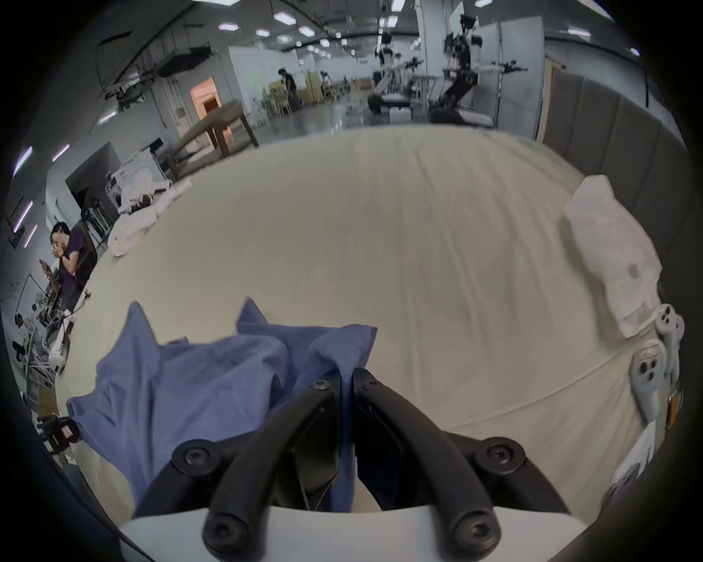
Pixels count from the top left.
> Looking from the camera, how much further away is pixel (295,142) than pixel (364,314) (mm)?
Pixel (295,142) is 390mm farther back.
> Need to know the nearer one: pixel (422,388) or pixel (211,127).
It's pixel (422,388).
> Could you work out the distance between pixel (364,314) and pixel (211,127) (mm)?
Best guess: 1890mm.
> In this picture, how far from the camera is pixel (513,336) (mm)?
Roughly 145mm from the viewpoint.
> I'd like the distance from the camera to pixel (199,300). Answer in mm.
218mm, roughly.
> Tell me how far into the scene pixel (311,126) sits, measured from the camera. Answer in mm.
About 3069mm.
